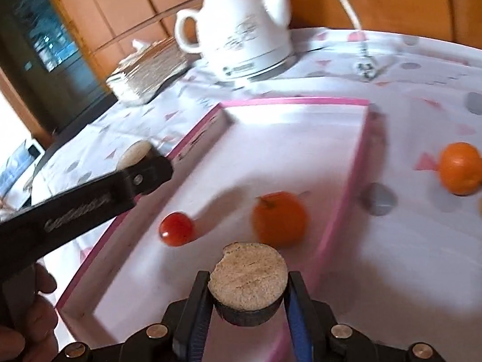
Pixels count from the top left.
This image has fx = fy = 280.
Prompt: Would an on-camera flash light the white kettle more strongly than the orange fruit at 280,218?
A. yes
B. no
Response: B

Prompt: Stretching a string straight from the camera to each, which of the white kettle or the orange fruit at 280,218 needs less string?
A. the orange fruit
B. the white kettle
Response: A

